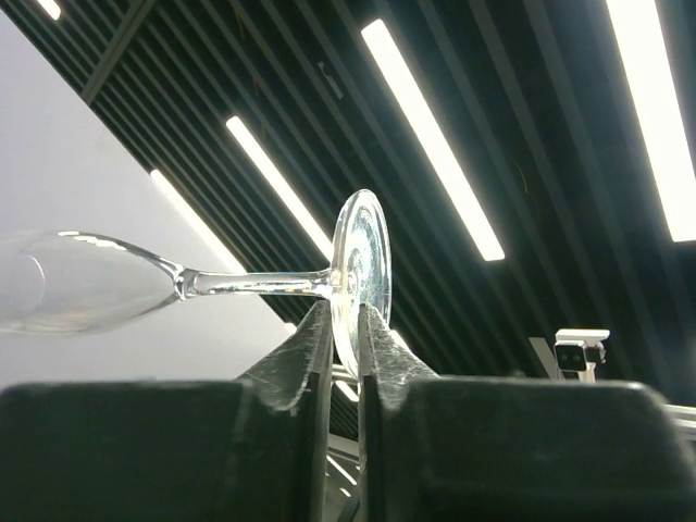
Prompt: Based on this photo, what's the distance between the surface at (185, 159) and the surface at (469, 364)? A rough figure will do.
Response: 2.1 m

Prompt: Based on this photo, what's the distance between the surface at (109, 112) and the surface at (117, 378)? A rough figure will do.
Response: 2.4 m

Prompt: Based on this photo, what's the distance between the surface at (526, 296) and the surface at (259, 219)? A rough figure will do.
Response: 1.6 m

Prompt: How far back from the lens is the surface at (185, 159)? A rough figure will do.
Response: 2.6 m

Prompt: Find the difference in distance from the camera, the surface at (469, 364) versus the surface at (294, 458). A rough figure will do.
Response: 2.5 m

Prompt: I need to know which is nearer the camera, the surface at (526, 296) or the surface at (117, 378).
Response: The surface at (117, 378)

